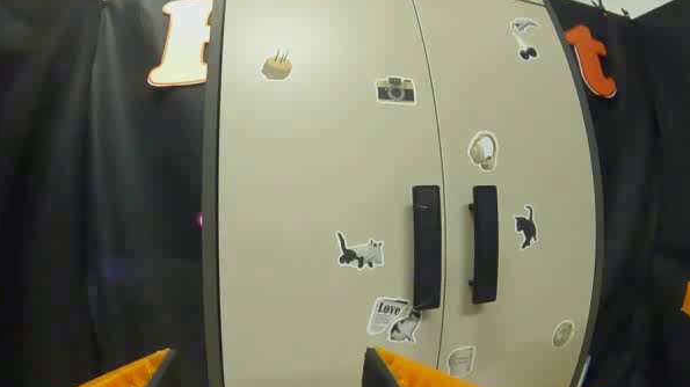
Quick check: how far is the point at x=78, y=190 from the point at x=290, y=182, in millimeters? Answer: The distance of the point at x=78, y=190 from the point at x=290, y=182 is about 596 mm.
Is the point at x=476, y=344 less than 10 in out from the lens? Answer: No.
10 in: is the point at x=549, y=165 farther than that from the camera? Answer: Yes.
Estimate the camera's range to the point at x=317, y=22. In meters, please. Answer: Looking through the camera, the point at x=317, y=22 is about 0.40 m away.
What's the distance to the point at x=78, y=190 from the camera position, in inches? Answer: From the viewpoint of this photo, the point at x=78, y=190 is 26 in away.
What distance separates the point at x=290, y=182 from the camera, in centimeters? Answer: The estimated depth of the point at x=290, y=182 from the camera is 38 cm.
